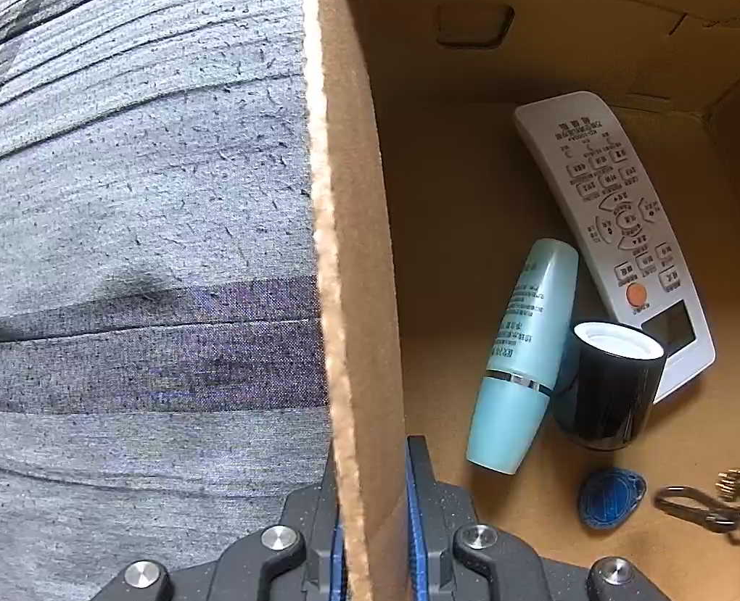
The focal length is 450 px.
**From this vantage point, how far off is the bedspread at (92, 198)? In mm, please. Just the number.**
195

**What's the camera's distance to point (311, 272)? In mm, please. Just the number.**
181

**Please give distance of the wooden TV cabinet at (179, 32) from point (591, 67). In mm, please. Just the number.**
Not visible.

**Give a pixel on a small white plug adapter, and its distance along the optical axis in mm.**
No small white plug adapter visible.

**depth of the white remote
In mm, please. Just the number.**
157

